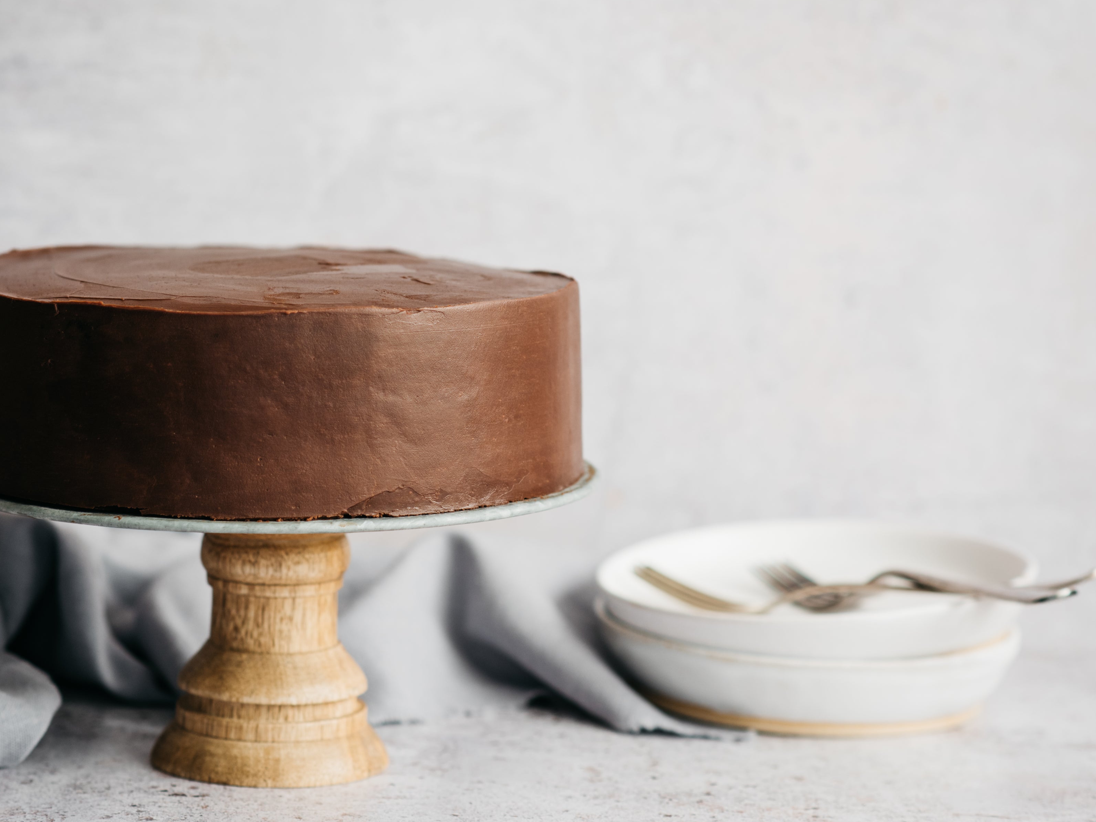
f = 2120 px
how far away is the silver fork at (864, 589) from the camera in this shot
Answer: 89.4 centimeters
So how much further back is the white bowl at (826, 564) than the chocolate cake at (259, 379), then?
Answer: 25.7 centimeters
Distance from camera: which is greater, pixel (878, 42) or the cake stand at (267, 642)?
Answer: pixel (878, 42)
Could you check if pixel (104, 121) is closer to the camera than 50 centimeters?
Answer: no
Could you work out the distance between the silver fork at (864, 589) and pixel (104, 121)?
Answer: 44.2 centimeters
